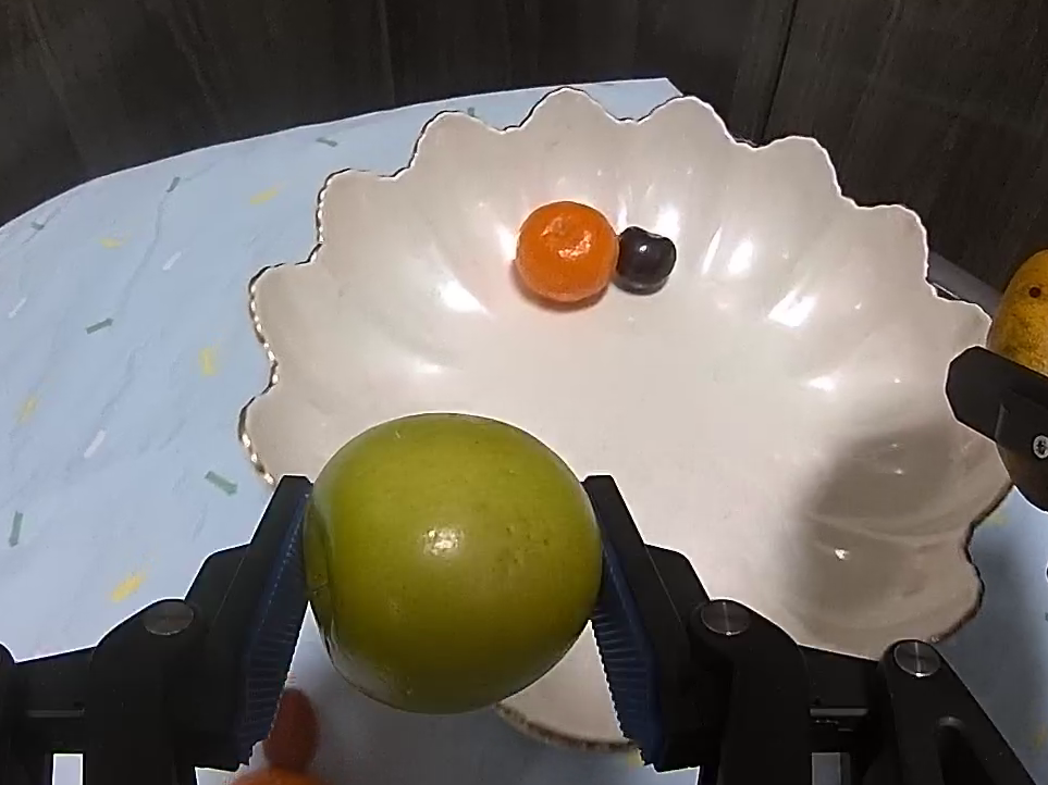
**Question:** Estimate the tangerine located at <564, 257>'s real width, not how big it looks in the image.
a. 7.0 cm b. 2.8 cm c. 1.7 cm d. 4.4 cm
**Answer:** d. 4.4 cm

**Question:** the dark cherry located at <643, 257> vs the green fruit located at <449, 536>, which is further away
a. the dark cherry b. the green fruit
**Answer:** a. the dark cherry

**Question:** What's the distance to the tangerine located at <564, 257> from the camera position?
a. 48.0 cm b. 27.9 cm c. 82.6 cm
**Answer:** b. 27.9 cm

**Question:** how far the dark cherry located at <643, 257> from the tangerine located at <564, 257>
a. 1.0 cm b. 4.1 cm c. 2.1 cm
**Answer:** b. 4.1 cm

